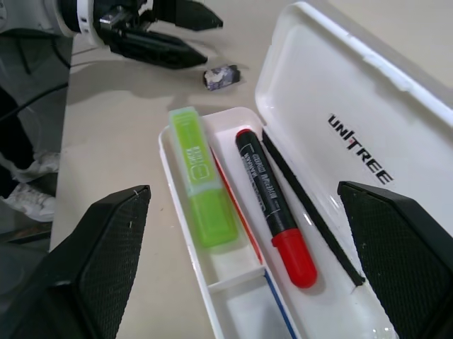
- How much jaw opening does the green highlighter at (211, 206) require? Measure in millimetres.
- 25 millimetres
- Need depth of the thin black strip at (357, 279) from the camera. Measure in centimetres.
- 16 centimetres
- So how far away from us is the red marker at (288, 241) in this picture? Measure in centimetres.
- 17 centimetres
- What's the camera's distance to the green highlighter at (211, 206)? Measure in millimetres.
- 189 millimetres
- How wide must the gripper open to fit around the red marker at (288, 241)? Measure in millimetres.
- 17 millimetres
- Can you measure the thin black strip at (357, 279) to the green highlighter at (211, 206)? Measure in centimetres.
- 10 centimetres
